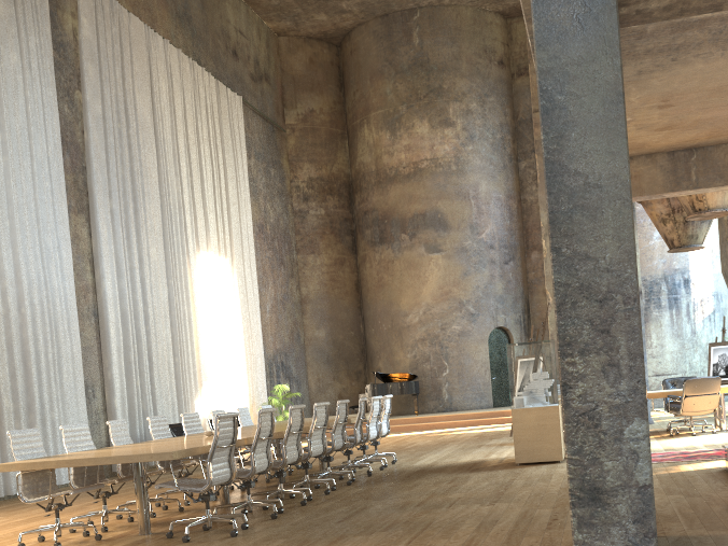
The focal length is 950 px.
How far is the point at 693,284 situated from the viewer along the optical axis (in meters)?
25.4

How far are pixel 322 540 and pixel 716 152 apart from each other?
8.08 meters

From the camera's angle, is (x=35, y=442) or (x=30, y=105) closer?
(x=35, y=442)

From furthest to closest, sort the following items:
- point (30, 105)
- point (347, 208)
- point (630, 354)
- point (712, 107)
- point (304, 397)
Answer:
point (347, 208)
point (304, 397)
point (30, 105)
point (712, 107)
point (630, 354)

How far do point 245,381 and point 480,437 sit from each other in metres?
6.41

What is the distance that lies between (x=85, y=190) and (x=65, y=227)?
131cm

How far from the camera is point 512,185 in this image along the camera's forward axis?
91.8 ft

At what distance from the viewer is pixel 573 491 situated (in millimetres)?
5020

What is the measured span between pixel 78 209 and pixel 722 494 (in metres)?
12.1

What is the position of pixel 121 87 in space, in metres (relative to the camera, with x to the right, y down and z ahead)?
(-4.46, -3.34, 18.23)

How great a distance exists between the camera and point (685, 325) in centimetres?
2524

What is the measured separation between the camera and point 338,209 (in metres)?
29.0

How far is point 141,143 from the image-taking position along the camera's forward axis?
61.7 ft

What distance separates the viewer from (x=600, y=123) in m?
5.19

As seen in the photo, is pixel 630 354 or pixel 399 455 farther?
pixel 399 455

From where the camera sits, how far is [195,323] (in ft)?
65.5

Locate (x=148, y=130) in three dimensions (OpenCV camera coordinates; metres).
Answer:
(-4.19, -2.70, 19.16)

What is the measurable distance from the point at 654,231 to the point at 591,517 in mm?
21659

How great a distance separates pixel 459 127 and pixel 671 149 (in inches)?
595

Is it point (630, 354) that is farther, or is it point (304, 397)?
point (304, 397)

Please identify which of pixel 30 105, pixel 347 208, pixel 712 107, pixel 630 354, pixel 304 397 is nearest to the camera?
pixel 630 354

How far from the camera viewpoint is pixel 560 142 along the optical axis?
17.2 ft

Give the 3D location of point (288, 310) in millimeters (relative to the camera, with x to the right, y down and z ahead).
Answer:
(-2120, 1068, 26661)
